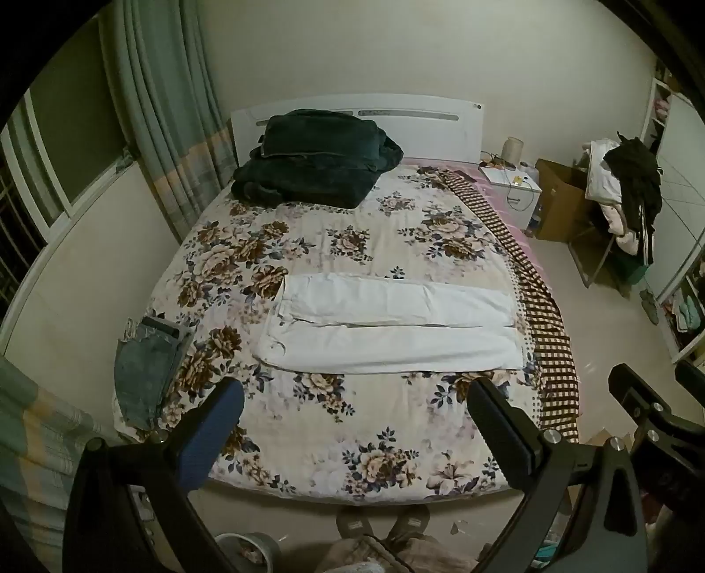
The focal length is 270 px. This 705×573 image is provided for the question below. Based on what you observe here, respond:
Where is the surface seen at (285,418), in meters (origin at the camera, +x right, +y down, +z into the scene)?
(-0.206, 0.362, 0.750)

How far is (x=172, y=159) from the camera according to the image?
1187 mm

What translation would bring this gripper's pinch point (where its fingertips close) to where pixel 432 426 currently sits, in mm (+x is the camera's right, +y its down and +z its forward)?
(238, 346, 596)

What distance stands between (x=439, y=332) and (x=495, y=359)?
222 millimetres

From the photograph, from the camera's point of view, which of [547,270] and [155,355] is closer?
[155,355]

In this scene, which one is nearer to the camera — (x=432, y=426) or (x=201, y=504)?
(x=432, y=426)

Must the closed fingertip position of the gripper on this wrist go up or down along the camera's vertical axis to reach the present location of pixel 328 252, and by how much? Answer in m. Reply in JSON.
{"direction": "up", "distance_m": 0.240}

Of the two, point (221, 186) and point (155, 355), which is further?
point (221, 186)

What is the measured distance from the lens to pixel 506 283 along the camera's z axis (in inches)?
38.91

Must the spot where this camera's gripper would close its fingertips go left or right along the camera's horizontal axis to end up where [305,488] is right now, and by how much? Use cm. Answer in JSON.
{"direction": "left", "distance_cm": 13.9}

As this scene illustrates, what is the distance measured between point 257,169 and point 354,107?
89.1 cm

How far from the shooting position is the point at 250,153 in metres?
1.687

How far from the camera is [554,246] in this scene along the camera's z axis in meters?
1.911

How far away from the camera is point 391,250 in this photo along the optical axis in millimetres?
1159

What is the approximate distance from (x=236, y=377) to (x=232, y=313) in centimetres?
26.9

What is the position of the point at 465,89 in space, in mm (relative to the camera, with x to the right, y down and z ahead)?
(816, -1530, 1397)

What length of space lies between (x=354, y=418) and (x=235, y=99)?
2.221 metres

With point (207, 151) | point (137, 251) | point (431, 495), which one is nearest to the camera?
point (431, 495)

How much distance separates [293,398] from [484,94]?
2249 millimetres

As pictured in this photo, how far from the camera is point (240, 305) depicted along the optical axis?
39.47 inches

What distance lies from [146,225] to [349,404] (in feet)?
4.911

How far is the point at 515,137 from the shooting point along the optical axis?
1.625 metres

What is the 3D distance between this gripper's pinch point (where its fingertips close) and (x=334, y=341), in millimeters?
777

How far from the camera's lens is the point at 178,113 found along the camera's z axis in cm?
111.6

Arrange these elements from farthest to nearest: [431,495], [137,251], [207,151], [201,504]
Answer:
[207,151], [137,251], [201,504], [431,495]

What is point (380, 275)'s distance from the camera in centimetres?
106.8

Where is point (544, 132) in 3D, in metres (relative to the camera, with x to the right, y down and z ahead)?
(1.613, -1.400, 1.514)
